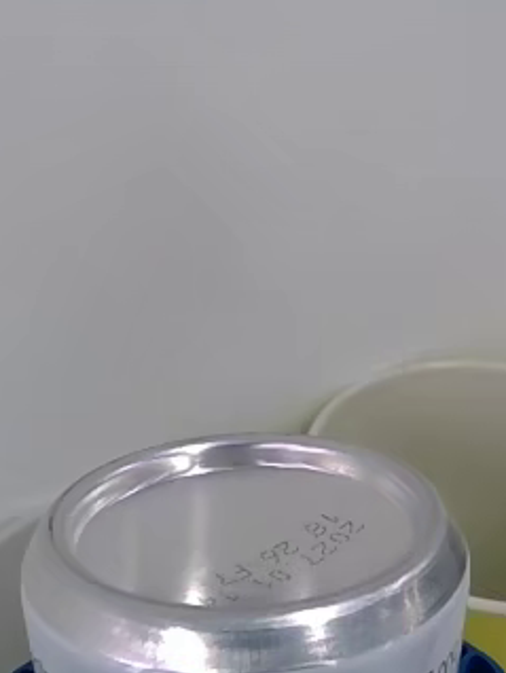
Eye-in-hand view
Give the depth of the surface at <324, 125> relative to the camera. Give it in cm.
43 centimetres
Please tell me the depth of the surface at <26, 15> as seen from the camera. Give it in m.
0.34 metres
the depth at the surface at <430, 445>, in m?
0.56 metres
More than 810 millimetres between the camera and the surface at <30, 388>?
no
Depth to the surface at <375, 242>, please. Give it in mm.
485 millimetres
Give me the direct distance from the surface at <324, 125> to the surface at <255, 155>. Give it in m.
0.04 metres
